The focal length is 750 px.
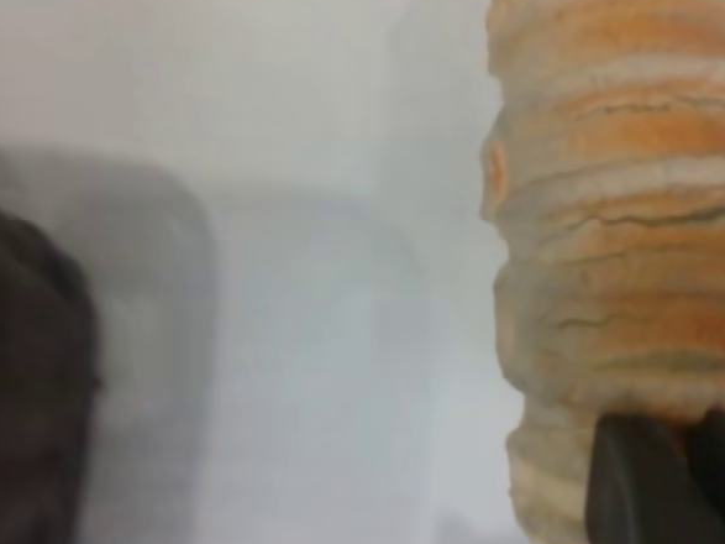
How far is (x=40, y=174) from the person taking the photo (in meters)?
0.26

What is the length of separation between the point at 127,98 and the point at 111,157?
0.02 m

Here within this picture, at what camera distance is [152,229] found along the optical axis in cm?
24.4

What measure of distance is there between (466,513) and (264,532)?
60mm

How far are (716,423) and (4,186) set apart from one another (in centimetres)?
23.3

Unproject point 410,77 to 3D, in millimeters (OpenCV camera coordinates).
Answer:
(15, -59, 229)

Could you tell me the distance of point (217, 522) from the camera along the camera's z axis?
22.8 cm

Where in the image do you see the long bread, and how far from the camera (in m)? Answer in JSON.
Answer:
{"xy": [619, 230], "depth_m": 0.113}

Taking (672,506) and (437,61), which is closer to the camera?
(672,506)

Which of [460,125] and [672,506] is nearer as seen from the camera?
[672,506]

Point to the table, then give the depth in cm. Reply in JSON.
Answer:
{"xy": [322, 355], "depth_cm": 22.6}

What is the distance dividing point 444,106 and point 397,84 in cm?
1.6

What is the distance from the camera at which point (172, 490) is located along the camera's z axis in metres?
0.23

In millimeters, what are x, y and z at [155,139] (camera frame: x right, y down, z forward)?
(-67, -43, 247)

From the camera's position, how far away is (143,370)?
23.9cm

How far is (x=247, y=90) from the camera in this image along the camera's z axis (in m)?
0.24

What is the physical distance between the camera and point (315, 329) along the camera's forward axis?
228mm

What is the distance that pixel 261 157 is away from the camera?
23.8 cm
